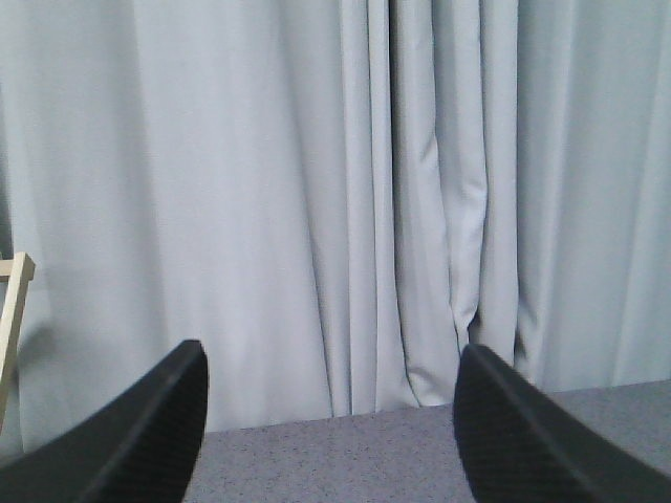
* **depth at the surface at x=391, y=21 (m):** 0.560
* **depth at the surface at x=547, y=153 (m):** 0.623
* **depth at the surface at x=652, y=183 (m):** 0.659
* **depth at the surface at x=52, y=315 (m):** 0.574
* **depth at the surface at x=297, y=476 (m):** 0.584
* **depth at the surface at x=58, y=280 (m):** 0.565
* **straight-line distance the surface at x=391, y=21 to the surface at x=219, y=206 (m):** 0.281
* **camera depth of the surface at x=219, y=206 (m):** 0.600
